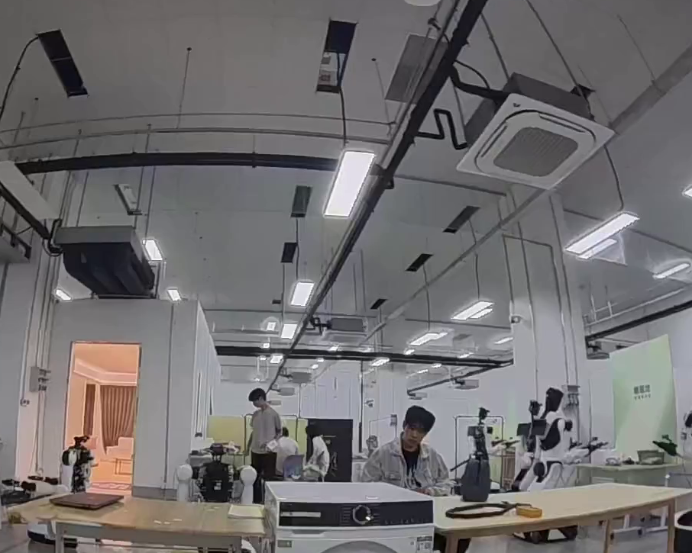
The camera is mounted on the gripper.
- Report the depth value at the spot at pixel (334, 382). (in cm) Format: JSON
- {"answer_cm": 870.7}
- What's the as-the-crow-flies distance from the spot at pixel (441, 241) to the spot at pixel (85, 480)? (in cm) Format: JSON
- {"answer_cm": 845.5}
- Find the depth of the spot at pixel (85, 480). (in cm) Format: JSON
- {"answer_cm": 292.6}
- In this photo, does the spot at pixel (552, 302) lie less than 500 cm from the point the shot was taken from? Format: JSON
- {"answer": false}
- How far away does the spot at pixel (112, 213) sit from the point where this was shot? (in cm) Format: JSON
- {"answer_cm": 764.9}
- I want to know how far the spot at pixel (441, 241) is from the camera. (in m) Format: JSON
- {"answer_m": 9.747}
